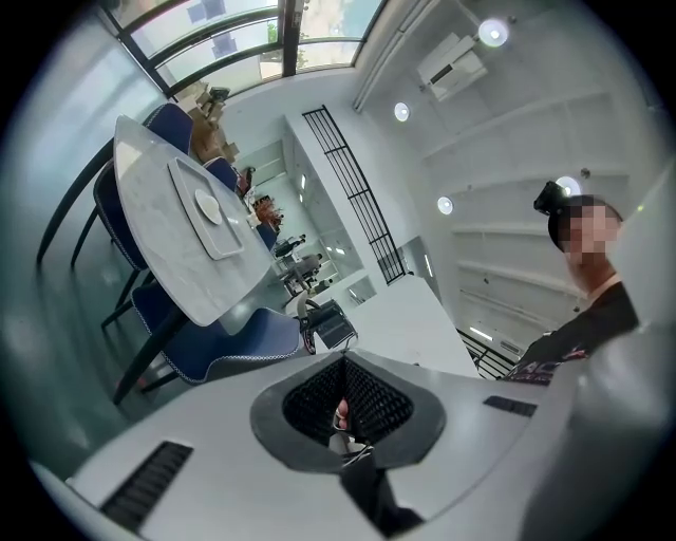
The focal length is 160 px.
How far is the spot at (448, 297) beyond the plate at (210, 206) as seen from the camera? Give it in feet.
17.0 feet

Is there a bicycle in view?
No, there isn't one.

For the log: distance between the plate at (210, 206) and the spot at (369, 258)? Give it in feet.
14.3 feet

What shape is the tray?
The tray is a rectangle with rounded corners.

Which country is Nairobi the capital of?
Nairobi is the capital of Kenya.

Along the viewing direction, how far away is the spot at (369, 258)? Give it in feet.
15.3 feet

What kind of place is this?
It is a bright indoor room with white walls, large windows and ceiling lights.

